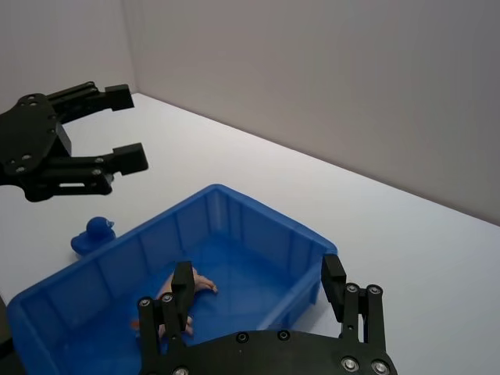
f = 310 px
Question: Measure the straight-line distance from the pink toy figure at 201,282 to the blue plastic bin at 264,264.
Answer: They're about 8.0 cm apart.

